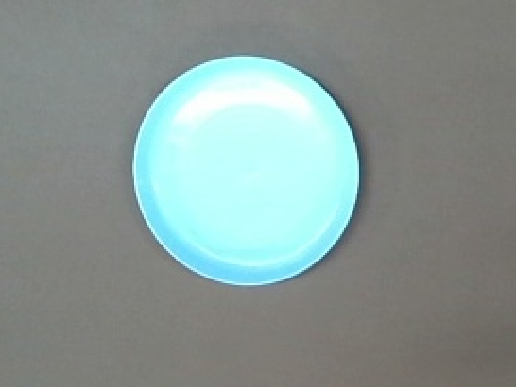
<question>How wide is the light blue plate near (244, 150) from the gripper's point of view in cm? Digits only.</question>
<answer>18.5</answer>
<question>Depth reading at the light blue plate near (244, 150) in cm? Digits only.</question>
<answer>60.2</answer>
